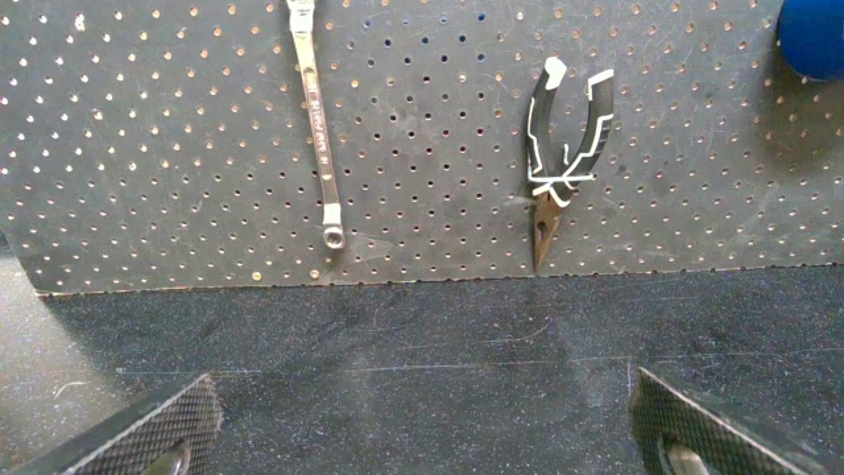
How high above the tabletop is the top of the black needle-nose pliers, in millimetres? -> 171
